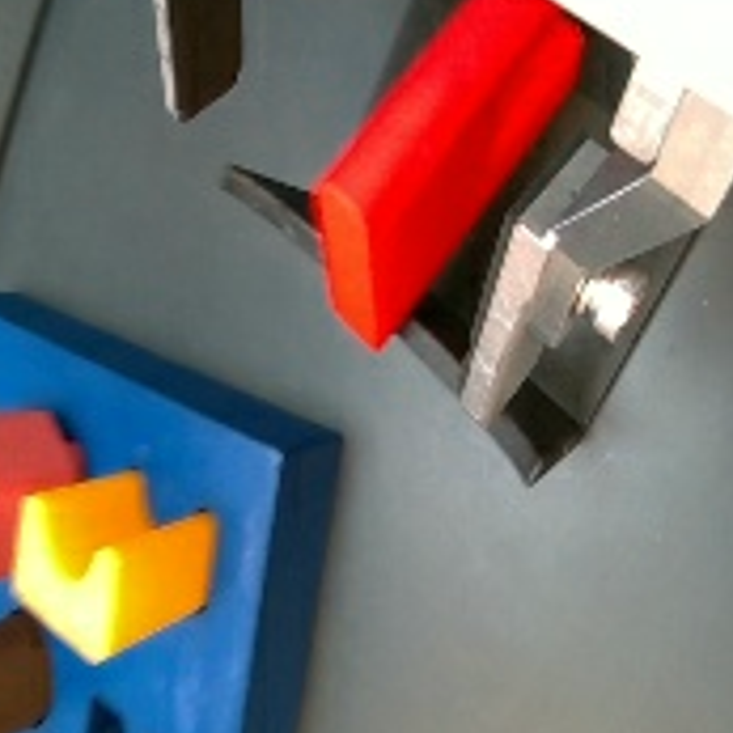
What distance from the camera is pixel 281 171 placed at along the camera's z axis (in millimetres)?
292

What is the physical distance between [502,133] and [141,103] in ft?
0.67

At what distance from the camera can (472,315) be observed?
249 mm

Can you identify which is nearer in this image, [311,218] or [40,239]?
[311,218]

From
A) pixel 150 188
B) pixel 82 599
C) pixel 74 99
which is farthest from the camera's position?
pixel 74 99

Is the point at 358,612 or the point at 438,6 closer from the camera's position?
the point at 438,6

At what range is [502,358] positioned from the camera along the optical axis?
12.3 cm

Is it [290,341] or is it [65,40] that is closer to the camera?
[290,341]

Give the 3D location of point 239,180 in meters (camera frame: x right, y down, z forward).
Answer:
(-0.042, -0.046, 0.215)

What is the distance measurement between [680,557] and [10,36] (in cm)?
37.5

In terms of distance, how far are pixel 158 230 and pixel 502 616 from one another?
20.7 centimetres

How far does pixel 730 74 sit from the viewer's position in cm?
6.7

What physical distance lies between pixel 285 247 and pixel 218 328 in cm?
4.6

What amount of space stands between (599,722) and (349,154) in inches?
6.85

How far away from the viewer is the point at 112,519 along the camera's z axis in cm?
24.8

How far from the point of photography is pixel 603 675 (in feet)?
0.79

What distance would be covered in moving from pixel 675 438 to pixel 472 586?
0.267 ft

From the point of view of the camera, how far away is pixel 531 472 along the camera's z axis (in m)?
0.17

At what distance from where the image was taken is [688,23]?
68 mm

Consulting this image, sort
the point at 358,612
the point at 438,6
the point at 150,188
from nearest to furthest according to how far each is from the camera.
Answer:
the point at 438,6 < the point at 358,612 < the point at 150,188

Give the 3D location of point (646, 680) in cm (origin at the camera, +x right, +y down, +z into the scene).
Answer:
(9.3, 7.8, 23.4)

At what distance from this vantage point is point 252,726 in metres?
0.26

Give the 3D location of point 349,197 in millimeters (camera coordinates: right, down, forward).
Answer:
(-4, -30, 159)
